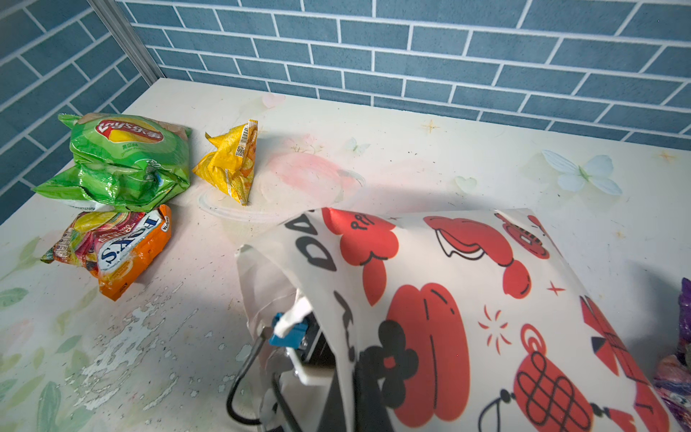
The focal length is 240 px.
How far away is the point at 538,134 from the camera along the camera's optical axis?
0.436m

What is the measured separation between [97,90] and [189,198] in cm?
38.6

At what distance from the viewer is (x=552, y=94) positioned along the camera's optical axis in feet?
1.346

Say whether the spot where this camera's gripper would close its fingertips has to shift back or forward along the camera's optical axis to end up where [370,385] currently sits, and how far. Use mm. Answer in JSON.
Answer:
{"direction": "back", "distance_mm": 19}

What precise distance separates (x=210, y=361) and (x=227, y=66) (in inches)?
21.79

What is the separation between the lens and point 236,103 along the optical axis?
1.700 ft

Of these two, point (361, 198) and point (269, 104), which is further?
point (269, 104)

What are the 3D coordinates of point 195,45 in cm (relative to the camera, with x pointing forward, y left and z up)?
(52.2, 33.4, 36.4)

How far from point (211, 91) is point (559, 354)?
0.691m

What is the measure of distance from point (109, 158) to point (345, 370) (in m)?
0.444

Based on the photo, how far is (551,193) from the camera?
372 mm

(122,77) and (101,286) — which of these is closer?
(101,286)

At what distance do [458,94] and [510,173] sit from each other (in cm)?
17.0

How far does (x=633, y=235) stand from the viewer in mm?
334

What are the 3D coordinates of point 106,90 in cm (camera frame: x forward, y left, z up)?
(53.5, 53.9, 28.0)

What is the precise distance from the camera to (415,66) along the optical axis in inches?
17.09

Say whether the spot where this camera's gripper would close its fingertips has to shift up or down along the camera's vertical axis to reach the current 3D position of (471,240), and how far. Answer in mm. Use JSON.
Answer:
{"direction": "up", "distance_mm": 41}

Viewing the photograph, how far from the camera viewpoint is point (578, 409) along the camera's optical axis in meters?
0.126

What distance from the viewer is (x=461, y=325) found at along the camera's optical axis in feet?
0.430

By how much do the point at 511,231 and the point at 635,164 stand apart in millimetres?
400

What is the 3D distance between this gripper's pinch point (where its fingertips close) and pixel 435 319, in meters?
0.055

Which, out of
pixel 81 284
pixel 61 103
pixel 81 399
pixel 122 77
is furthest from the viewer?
pixel 122 77

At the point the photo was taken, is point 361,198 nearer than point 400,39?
Yes

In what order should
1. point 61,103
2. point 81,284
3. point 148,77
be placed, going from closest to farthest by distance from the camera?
point 81,284
point 61,103
point 148,77

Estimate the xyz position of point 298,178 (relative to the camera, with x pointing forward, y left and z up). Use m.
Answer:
(0.405, 0.087, 0.074)

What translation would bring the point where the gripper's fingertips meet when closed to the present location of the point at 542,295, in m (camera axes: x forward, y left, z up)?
(0.068, -0.129, 0.008)

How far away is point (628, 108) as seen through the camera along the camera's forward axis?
0.397m
